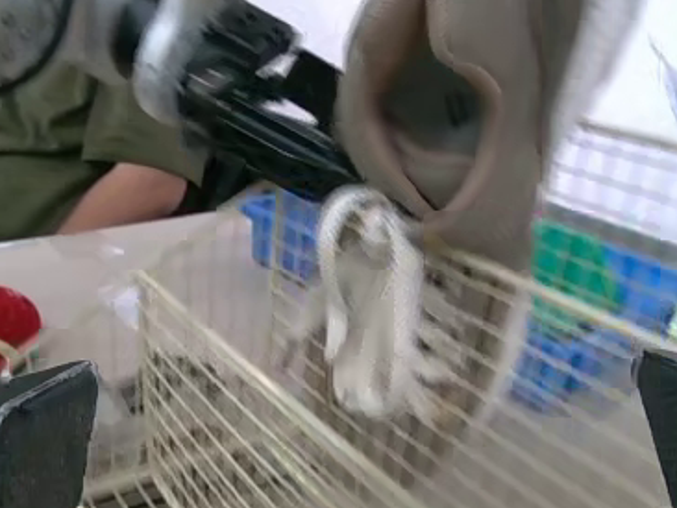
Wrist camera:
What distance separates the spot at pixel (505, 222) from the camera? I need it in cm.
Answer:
24 cm.
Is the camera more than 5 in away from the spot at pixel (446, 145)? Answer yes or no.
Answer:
Yes.
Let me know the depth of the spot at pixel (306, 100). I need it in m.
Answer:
0.30 m.
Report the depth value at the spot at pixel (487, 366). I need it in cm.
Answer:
25 cm.
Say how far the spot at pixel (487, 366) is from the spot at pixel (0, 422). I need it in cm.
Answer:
20 cm.
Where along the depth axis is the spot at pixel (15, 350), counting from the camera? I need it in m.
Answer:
0.46 m.
